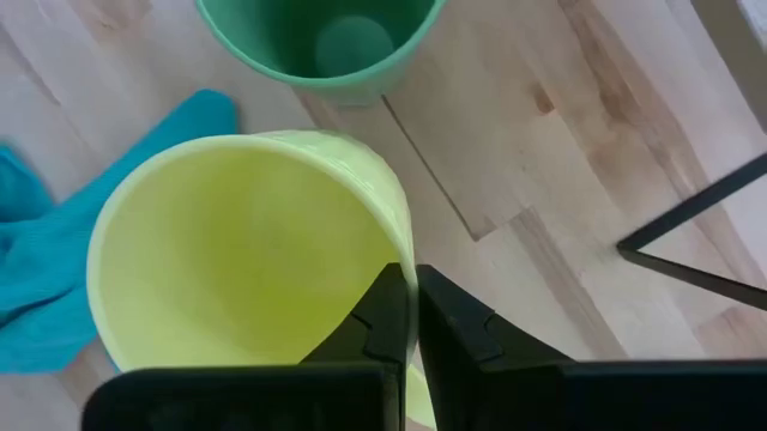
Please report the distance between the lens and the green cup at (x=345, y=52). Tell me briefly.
24.4 centimetres.
